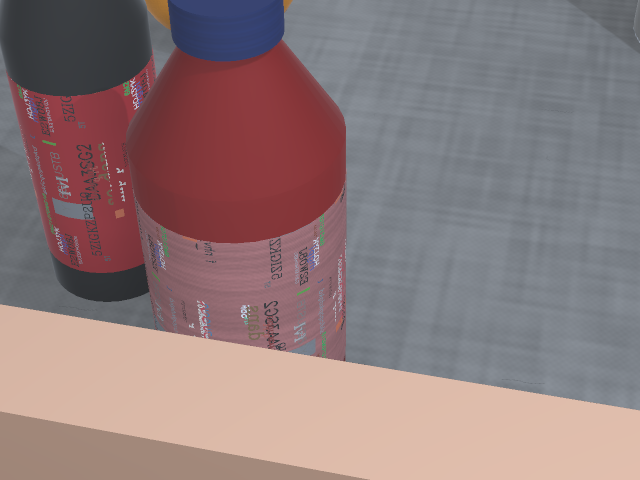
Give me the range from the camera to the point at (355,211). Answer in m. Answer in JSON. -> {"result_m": 0.451}
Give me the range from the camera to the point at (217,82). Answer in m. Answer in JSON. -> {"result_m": 0.288}
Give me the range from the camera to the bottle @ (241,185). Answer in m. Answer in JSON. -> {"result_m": 0.293}
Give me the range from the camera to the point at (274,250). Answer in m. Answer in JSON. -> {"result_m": 0.308}
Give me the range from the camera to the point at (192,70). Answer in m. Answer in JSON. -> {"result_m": 0.290}
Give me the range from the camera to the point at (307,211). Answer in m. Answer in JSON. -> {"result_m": 0.306}
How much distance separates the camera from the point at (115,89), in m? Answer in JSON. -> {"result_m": 0.357}
